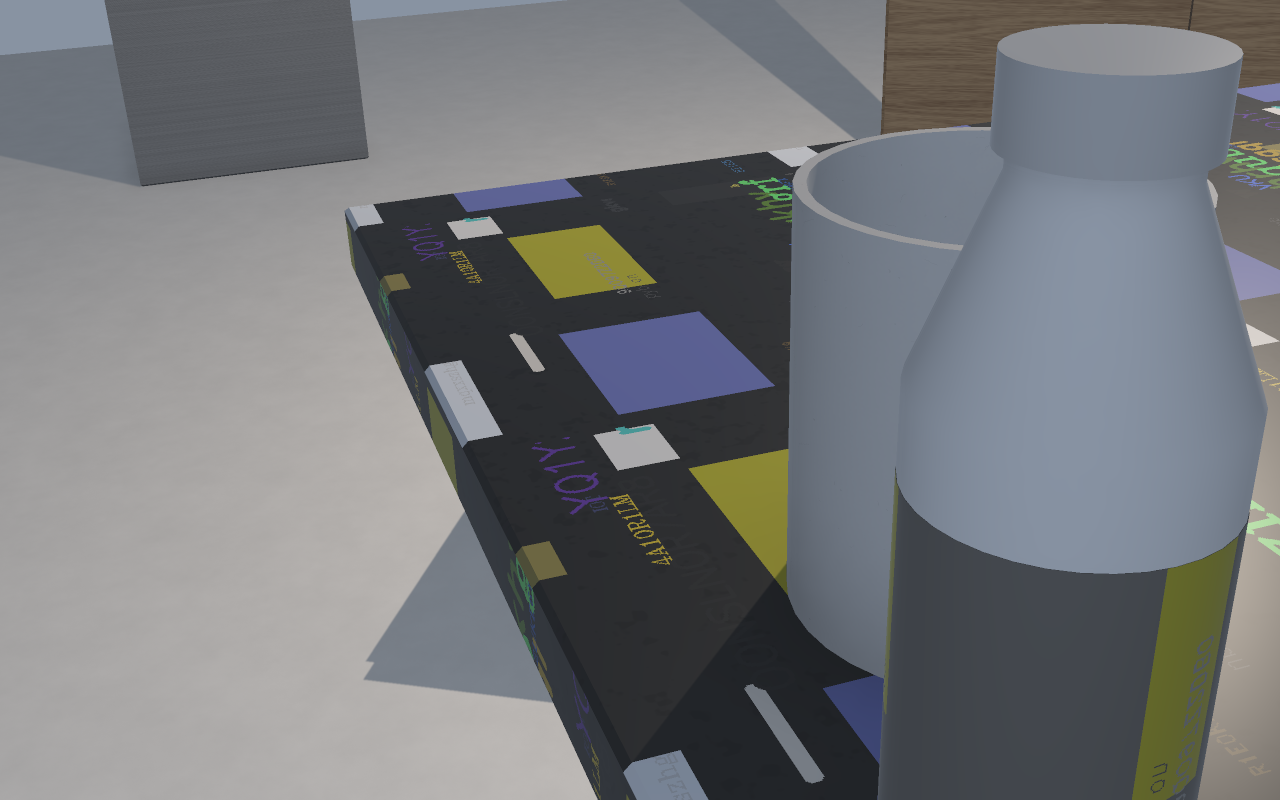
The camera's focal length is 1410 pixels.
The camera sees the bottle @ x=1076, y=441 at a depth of 18.1 cm.
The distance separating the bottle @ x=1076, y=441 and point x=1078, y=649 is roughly 3.1 cm.
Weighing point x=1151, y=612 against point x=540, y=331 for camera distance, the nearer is point x=1151, y=612.
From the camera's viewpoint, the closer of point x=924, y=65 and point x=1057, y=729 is point x=1057, y=729.
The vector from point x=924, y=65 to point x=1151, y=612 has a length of 127.2 cm.
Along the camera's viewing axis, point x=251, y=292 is 239.2 cm out.
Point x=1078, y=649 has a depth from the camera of 19.2 cm.
